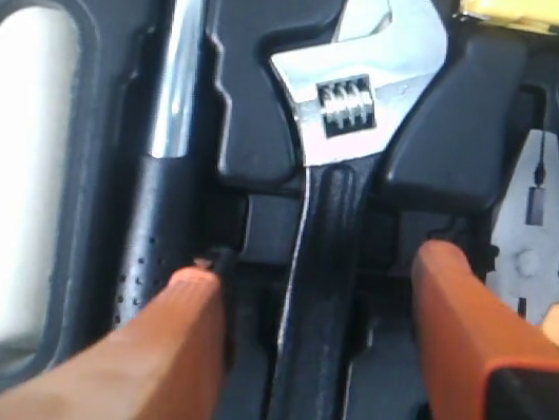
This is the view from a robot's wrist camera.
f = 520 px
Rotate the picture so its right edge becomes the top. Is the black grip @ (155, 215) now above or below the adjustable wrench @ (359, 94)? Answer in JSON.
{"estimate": "below"}
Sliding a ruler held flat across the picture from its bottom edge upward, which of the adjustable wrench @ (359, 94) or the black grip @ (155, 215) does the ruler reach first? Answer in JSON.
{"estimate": "the black grip"}
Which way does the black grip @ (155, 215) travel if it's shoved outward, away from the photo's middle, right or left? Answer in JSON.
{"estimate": "left"}
